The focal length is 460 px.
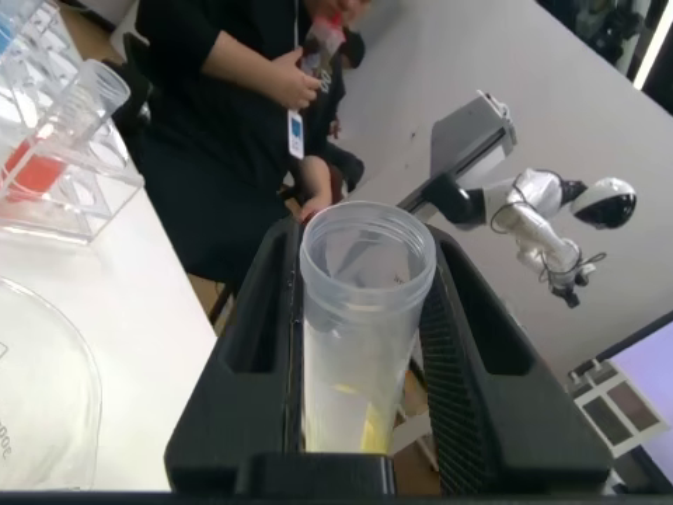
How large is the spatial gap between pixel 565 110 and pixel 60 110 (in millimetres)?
3187

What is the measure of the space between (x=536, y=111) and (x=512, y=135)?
128.3 centimetres

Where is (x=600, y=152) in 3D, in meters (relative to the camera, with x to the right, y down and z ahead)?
(1.600, -0.607, 2.796)

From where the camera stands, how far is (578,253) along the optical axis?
52.69 inches

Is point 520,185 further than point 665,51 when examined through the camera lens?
No

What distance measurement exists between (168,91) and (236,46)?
17.2 centimetres

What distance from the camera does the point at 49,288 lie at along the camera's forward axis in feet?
0.960

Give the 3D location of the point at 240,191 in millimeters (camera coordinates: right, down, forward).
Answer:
(-214, -135, 1006)

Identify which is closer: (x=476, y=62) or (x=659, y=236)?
(x=659, y=236)

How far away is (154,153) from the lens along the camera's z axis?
2.847 ft

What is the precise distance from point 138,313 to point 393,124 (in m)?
3.216

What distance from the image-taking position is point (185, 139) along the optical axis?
36.04 inches

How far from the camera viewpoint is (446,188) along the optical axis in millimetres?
1883

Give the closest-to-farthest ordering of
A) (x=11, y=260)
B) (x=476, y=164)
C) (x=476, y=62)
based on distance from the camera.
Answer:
1. (x=11, y=260)
2. (x=476, y=164)
3. (x=476, y=62)

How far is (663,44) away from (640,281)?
3.168 meters

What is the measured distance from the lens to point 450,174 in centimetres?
190.4

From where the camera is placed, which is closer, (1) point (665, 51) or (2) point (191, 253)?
(2) point (191, 253)

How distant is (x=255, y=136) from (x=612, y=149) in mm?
2571

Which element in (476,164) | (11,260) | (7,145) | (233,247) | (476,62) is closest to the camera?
(11,260)

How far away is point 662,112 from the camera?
106.51 inches

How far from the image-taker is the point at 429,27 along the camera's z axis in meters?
3.356

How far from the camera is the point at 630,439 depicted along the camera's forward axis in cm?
150.7

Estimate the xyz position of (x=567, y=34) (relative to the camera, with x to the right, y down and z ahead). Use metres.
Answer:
(1.485, -1.405, 2.971)
